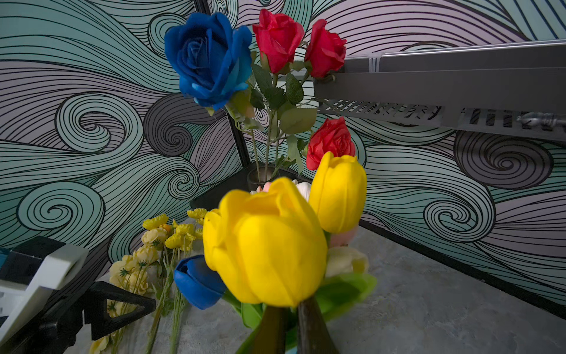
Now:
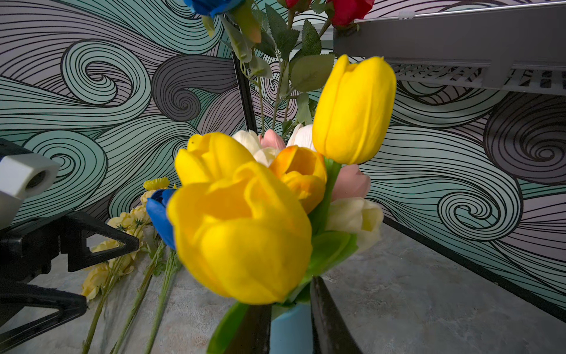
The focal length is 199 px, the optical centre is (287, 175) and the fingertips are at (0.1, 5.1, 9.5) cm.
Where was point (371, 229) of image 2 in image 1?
[361, 272]
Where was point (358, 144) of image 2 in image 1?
[340, 220]
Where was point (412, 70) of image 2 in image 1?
[384, 106]
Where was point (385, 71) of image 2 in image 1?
[354, 172]
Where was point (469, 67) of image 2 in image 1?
[429, 105]
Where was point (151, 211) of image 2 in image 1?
[178, 281]
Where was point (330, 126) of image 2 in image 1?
[319, 206]
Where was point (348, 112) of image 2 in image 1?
[330, 202]
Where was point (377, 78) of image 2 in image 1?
[350, 177]
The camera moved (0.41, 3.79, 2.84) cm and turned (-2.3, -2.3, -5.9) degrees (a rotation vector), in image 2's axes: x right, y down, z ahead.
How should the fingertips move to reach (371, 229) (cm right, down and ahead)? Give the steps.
In image 1: (361, 272)
Lens distortion: small, but non-square pixels can throw off triangulation
Depth ≈ 11.2 cm
Right of the camera ≈ 4.7 cm
Down from the camera ≈ 2.8 cm
From the fingertips = (right, down, depth) - fingertips = (4.7, 2.8, 11.2) - (0.1, 5.1, 9.5) = (4.6, -2.3, 1.7) cm
Would closing now pinch that exact spot? no
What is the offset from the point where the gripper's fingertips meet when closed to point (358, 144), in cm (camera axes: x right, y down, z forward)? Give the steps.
In image 1: (340, 220)
Lens distortion: small
Corrected for the turn = (340, 220) rotated by (2.3, 2.3, 5.9) degrees = (344, 218)
Shift in y = 218 - 144 = 74 px
Pixels from centre = 218 - 175 = 43 px
Depth = (focal length × move down - pixels from centre × move ahead) / shift = (199 × 3.79 - 43 × 2.84) / 74 = (754.21 - 122.12) / 74 = 632.09 / 74 = 8.5 cm
Right of the camera = (x - centre x) × depth / focal length = (358 - 287) × 8.5 / 199 = 3.0 cm
Down from the camera = (y - centre y) × depth / focal length = (144 - 175) × 8.5 / 199 = -1.3 cm
From the fingertips = (right, down, depth) - fingertips = (3.0, -1.3, 8.5) - (0.1, 5.1, 9.5) = (2.9, -6.4, -1.0) cm
Would closing now pinch that exact spot? no
